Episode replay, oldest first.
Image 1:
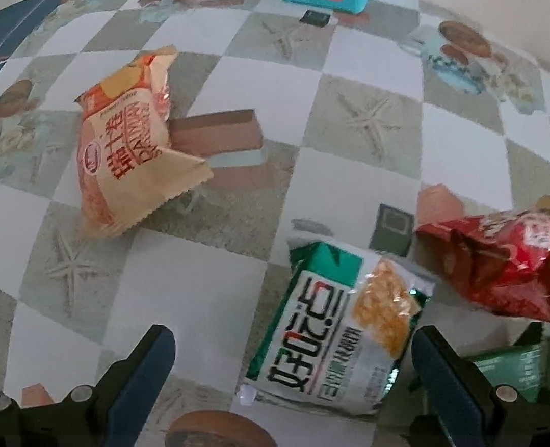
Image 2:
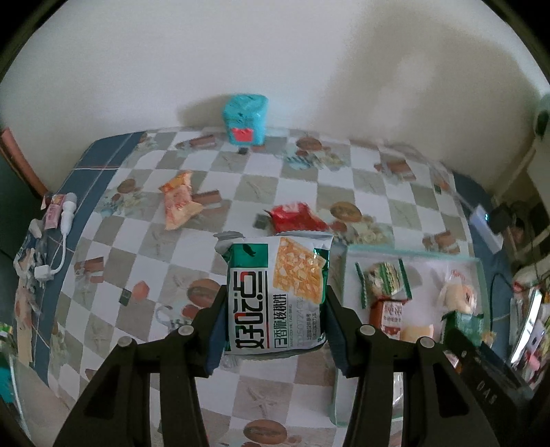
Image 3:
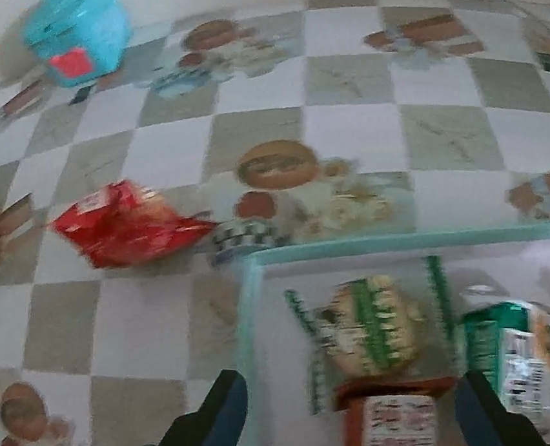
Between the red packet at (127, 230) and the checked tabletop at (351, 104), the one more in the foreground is the red packet.
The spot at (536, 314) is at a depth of 152 millimetres.
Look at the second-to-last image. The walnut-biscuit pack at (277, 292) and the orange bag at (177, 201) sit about 248 millimetres from each other.
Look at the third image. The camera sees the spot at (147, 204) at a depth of 195 millimetres.
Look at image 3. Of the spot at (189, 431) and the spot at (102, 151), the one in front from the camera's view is the spot at (189, 431).
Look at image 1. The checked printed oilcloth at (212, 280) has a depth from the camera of 138 millimetres.
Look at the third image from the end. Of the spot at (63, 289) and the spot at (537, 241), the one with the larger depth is the spot at (63, 289).
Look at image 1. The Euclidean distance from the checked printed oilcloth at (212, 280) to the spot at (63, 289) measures 83 millimetres.
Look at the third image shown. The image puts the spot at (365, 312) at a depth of 180 millimetres.
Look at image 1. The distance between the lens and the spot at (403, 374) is 123 millimetres.
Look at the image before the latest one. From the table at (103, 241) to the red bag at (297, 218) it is 348 millimetres.
